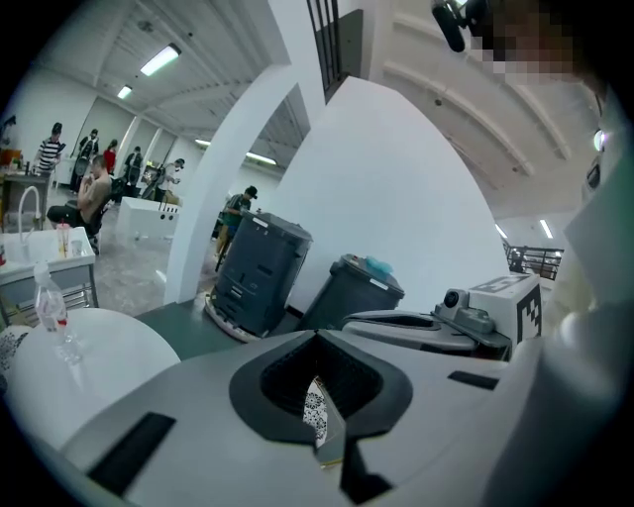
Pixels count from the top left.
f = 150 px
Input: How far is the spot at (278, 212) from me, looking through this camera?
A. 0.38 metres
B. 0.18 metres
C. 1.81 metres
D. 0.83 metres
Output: C.
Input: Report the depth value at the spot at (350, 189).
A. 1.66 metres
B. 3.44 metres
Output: A.
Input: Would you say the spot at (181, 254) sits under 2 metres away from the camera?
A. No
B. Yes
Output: B.
